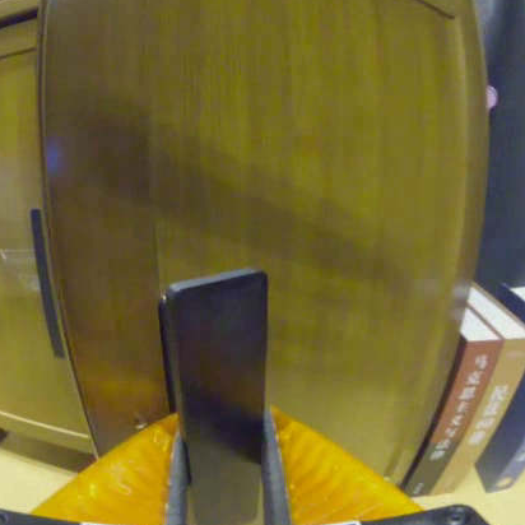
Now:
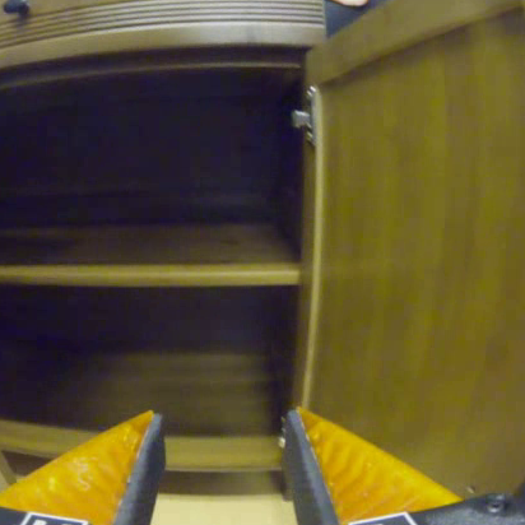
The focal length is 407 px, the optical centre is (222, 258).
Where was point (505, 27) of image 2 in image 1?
moved
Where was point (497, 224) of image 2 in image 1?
moved
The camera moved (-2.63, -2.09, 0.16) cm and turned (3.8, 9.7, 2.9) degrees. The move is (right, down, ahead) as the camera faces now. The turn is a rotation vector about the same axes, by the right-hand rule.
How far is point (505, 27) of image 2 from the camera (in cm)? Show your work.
In image 1: it moved, so can't triangulate
Estimated depth ~ 10.4 cm
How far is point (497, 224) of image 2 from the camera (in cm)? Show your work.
In image 1: it moved, so can't triangulate
Estimated depth ~ 13.7 cm
